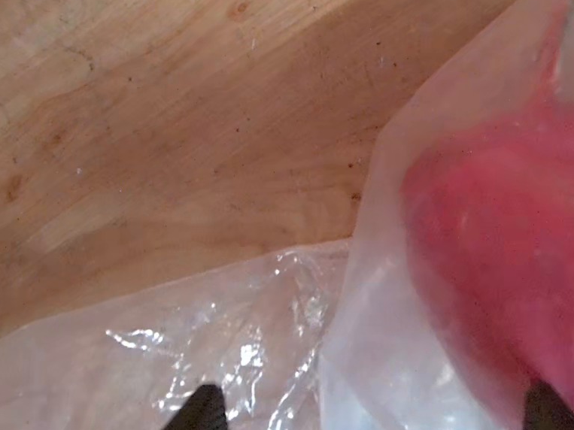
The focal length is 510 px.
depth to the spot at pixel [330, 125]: 17 centimeters.
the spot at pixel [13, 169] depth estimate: 19 centimeters.
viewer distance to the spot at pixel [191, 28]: 18 centimeters.
